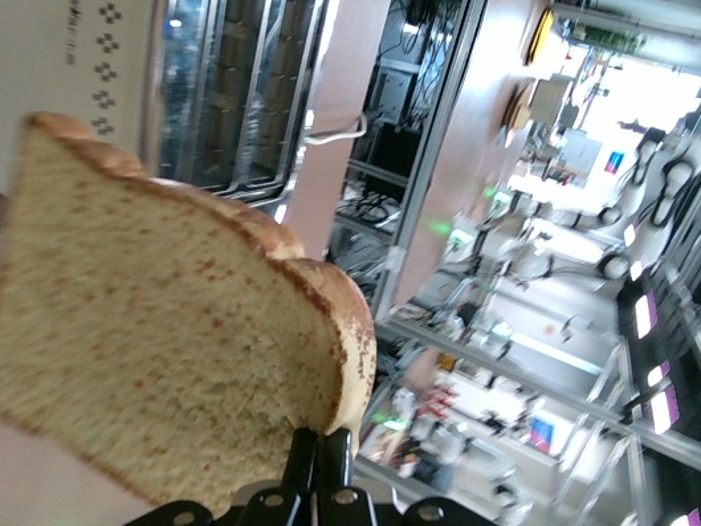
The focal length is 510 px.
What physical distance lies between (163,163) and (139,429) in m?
0.137

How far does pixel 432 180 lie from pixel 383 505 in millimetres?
1497

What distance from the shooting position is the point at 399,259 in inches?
64.73

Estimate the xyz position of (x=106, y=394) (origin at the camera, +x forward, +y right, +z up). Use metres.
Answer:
(0.172, -0.082, -0.044)

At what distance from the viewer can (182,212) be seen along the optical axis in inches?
6.09

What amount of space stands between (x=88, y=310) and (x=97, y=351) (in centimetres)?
1.4

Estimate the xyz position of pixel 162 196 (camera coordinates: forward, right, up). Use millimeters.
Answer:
(156, -57, 20)

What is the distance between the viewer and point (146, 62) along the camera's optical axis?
0.770 ft

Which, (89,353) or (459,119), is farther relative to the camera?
(459,119)

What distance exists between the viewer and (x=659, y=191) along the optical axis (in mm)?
1792

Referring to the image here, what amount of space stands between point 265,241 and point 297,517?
0.075 meters

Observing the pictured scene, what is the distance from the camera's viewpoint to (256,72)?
295 millimetres

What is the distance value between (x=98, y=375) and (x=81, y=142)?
0.251ft

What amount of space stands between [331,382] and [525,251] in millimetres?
2080

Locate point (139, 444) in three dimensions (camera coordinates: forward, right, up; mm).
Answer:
(171, -71, -61)

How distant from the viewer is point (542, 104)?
2658 mm

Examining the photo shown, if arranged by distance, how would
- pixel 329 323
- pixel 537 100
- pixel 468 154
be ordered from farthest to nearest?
pixel 537 100, pixel 468 154, pixel 329 323

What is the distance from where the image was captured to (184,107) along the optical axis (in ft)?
0.825

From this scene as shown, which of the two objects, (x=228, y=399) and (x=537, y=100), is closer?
(x=228, y=399)

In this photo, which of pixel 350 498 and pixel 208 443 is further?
pixel 208 443

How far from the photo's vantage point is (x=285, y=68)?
328 millimetres

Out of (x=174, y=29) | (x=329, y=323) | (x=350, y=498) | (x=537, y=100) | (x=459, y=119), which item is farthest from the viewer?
(x=537, y=100)

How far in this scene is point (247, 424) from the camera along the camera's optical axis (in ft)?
0.522
